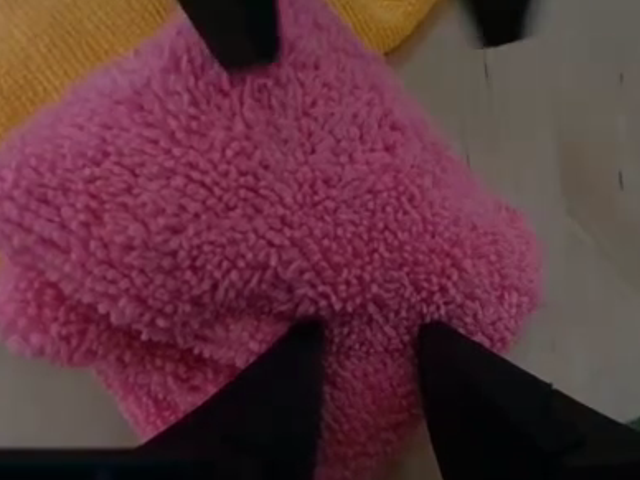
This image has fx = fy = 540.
excess range of the spot at (45, 81) relative to the spot at (200, 70):
0.03 m
shallower of the spot at (520, 80) and the spot at (91, 2):
The spot at (91, 2)
the spot at (180, 240) camera distance:
0.09 m
the spot at (596, 215) depth:
0.14 m
the spot at (573, 345) z distance from camera:
0.12 m
distance between the spot at (200, 70) and the spot at (596, 215):
0.10 m
